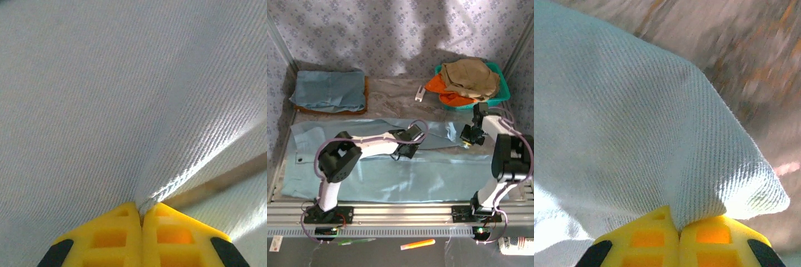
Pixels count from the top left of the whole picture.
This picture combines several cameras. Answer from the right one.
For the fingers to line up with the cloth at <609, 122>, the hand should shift 32 millimetres to the left.
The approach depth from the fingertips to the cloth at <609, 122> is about 25 millimetres.
